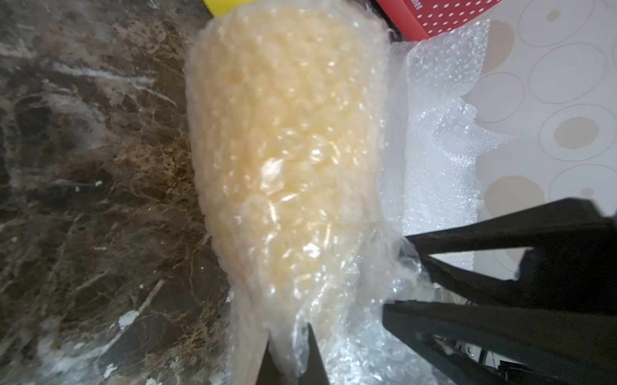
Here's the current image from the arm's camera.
Range to the surface at column 445, row 57? Use mm. Answer: approx. 265 mm
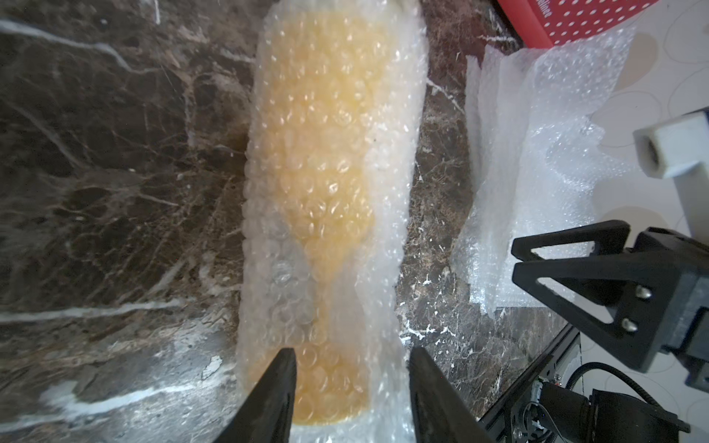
Range to the surface at column 575, row 125? Use mm. Answer: approx. 391 mm
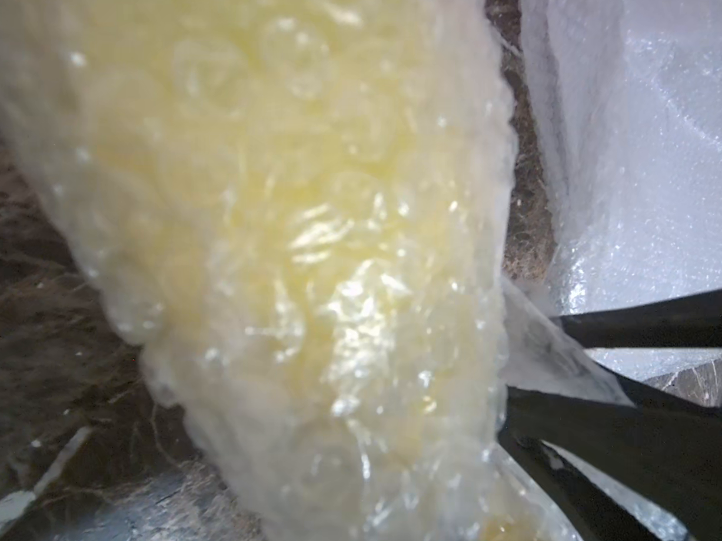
Range to the surface at column 191, row 514? Use mm. Answer: approx. 136 mm
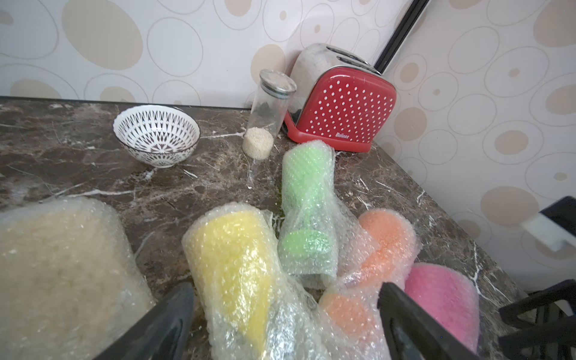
Range to the white lattice bowl near column 157, row 136? Use mm. Answer: approx. 347 mm
